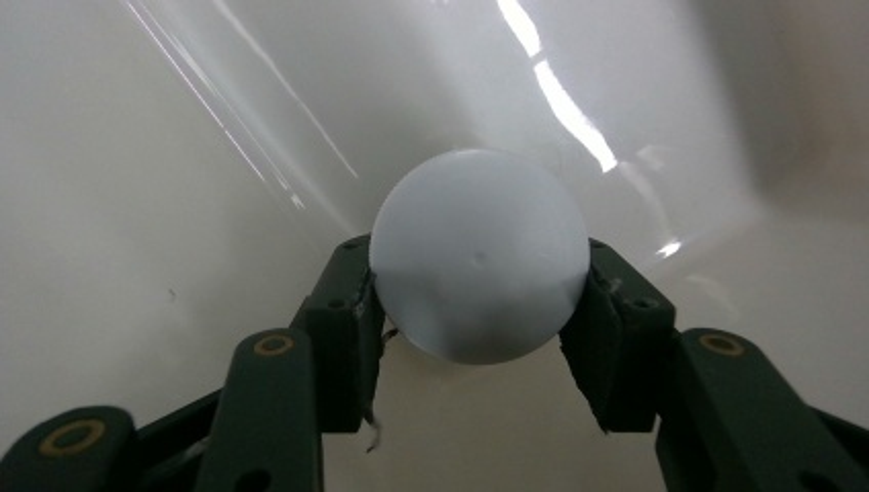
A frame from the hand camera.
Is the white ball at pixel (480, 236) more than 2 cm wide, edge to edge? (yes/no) yes
